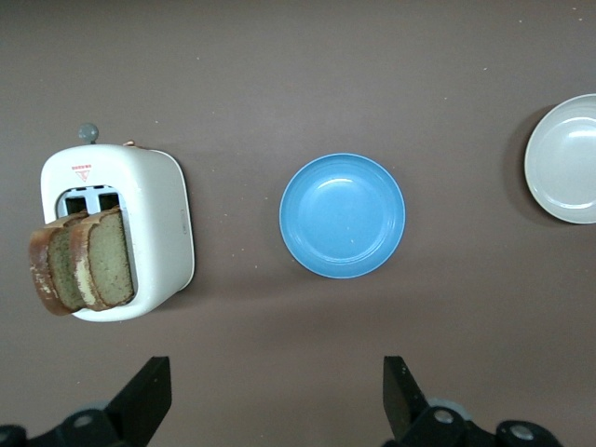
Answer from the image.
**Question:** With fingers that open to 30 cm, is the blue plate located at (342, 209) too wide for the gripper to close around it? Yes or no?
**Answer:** no

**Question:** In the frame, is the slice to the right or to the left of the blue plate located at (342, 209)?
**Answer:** left

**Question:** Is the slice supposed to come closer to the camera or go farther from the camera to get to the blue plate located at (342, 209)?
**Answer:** farther

